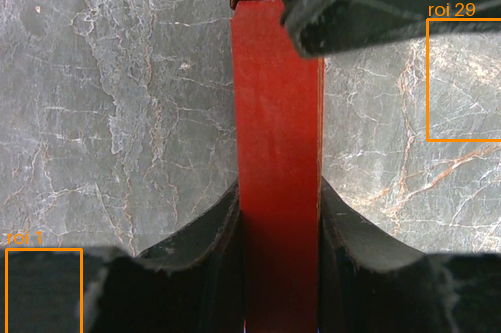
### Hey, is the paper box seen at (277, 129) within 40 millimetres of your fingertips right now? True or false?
False.

